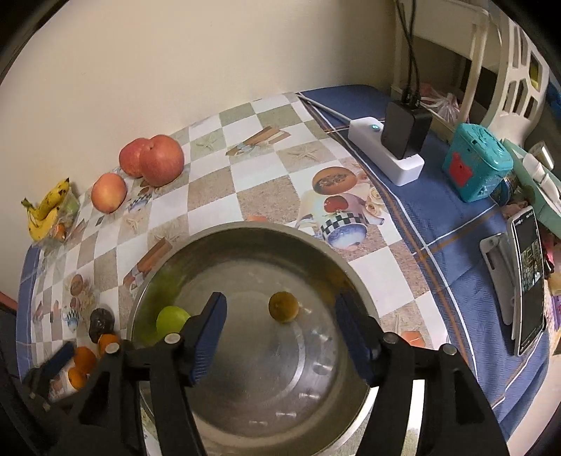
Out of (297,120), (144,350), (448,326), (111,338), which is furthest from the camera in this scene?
(297,120)

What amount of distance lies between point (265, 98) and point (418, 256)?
15.10 inches

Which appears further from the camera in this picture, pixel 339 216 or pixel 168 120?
pixel 168 120

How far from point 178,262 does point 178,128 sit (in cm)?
32.8

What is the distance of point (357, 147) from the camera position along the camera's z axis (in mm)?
277

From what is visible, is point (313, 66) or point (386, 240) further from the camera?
point (313, 66)

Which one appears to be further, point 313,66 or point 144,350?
point 313,66

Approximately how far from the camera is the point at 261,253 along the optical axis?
21.0 centimetres

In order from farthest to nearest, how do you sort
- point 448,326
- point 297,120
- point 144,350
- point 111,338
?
point 297,120, point 111,338, point 448,326, point 144,350

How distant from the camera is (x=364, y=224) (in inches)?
8.42

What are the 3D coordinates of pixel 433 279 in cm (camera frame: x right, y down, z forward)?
(15.3, 3.8, 17.2)

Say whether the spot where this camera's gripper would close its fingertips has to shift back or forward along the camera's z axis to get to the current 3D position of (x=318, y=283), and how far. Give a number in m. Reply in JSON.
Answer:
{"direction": "forward", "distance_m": 0.060}

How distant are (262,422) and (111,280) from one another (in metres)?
0.267

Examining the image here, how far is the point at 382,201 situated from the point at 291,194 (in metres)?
0.103

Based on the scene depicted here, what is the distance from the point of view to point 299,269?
19.8cm

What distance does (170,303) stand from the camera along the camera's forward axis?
0.671 ft

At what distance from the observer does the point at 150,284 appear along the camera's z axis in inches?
7.56

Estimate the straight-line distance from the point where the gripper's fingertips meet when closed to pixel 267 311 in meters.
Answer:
0.071

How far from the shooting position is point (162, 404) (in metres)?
0.041

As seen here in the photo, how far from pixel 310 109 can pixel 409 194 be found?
23.2 cm

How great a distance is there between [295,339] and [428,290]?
0.453 ft

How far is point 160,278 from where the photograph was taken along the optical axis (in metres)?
0.198

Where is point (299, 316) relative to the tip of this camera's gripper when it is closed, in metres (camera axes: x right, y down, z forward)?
(0.017, 0.032, 0.057)

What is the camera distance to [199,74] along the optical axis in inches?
11.59

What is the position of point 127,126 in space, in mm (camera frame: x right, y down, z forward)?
(-318, -241, 318)

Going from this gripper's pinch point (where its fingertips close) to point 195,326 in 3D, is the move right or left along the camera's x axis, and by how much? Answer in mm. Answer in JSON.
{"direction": "left", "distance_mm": 37}

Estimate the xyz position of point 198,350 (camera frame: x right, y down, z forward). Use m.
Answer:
(-0.031, 0.042, 0.071)
